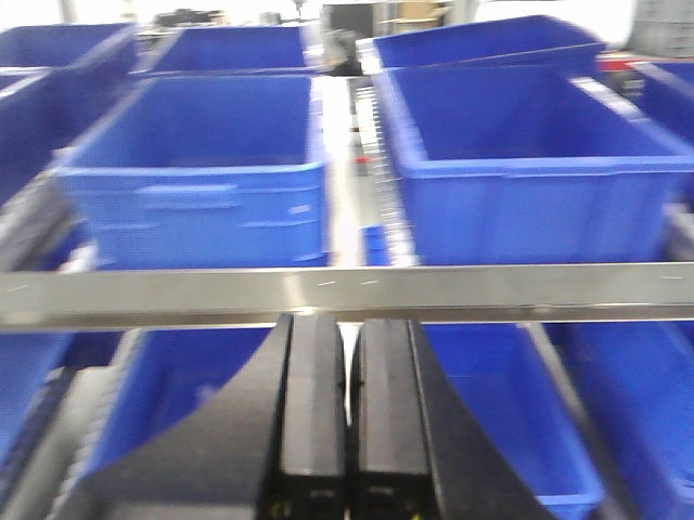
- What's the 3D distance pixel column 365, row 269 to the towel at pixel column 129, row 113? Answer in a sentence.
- I'd need a view that shows the towel, and this one doesn't.
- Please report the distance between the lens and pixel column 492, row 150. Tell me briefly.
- 1087 mm from the camera.
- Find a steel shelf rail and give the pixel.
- column 347, row 294
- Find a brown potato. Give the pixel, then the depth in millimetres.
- I don't see the brown potato anywhere in the frame.
